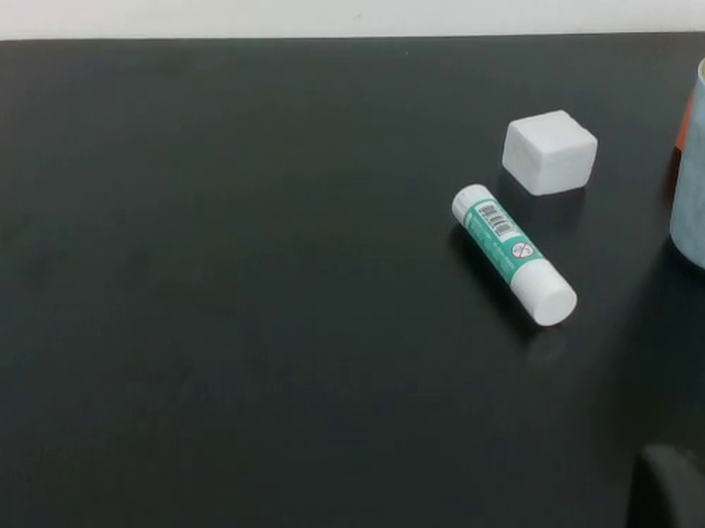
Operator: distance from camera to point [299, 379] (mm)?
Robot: about 336 millimeters
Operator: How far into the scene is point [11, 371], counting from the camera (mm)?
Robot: about 334 millimeters
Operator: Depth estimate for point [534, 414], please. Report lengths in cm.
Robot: about 32.6 centimeters
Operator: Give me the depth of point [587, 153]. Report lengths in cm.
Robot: about 45.0 centimeters
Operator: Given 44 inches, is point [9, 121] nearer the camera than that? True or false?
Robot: true
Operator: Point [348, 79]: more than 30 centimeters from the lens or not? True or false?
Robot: true
